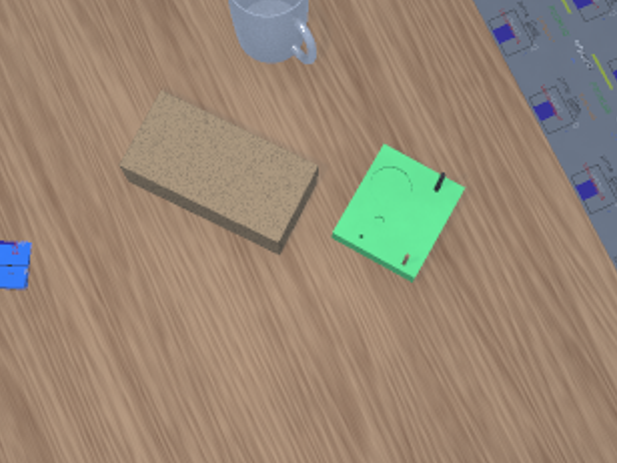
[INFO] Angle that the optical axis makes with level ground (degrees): 75 degrees
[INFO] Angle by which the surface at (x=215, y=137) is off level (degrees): 0 degrees
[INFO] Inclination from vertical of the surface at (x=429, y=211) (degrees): 90 degrees
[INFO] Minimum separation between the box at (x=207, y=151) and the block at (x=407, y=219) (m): 0.044 meters
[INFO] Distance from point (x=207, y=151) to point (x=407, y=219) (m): 0.235 meters
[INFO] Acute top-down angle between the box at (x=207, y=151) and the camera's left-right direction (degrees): 26 degrees
